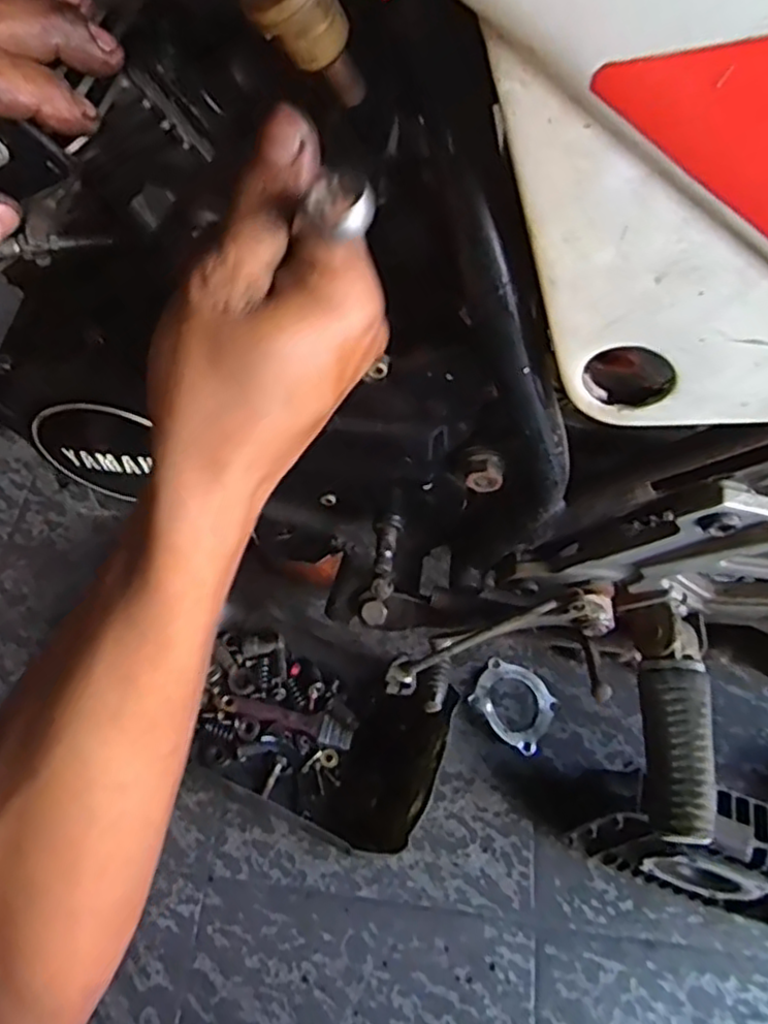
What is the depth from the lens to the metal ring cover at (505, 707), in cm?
70.4
